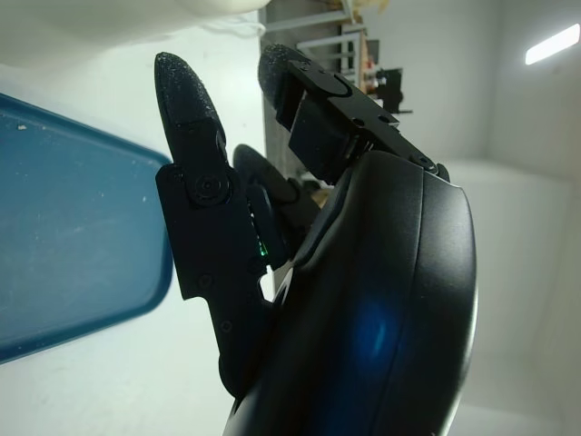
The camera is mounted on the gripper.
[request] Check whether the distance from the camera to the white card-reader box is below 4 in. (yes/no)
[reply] I don't see the white card-reader box anywhere in the frame.
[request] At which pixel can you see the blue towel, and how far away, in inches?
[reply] I don't see the blue towel anywhere in the frame.
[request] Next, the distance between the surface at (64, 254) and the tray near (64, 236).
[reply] I'd say 0.5 in.
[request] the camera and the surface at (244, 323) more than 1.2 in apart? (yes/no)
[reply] yes
